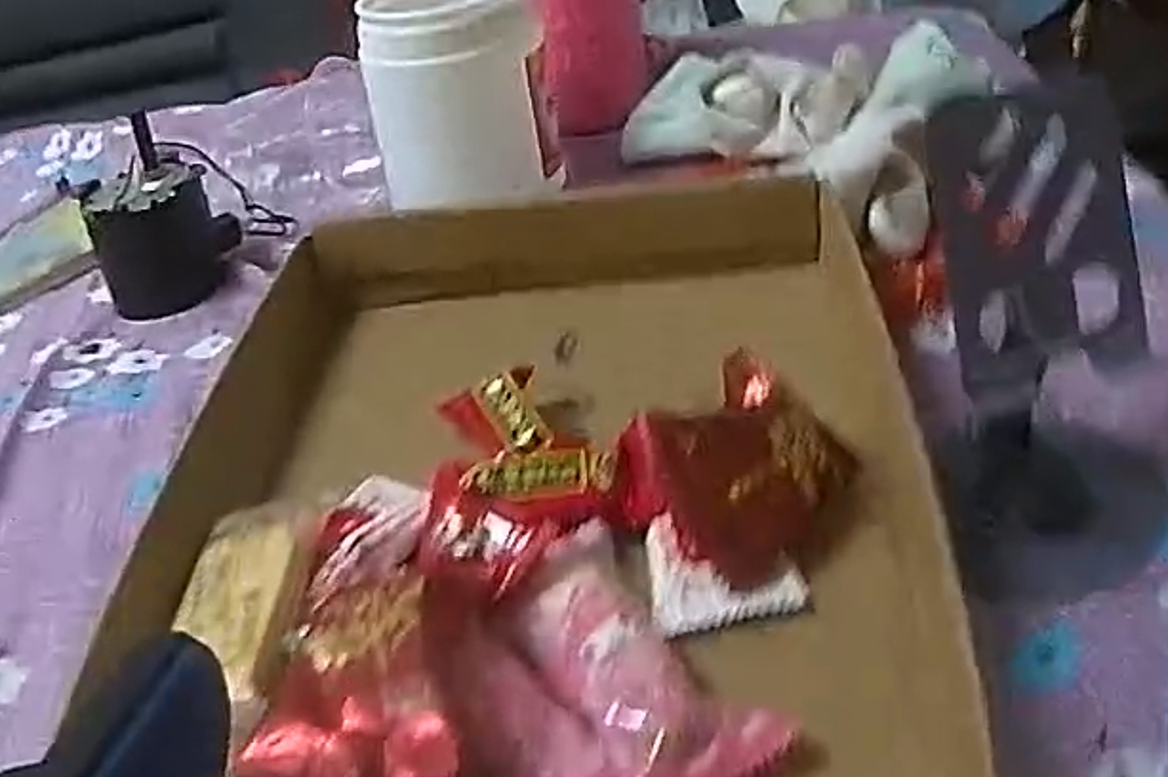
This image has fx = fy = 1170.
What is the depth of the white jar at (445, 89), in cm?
52.8
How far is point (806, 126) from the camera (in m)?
0.514
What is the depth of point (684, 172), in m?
0.547
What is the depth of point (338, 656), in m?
0.247
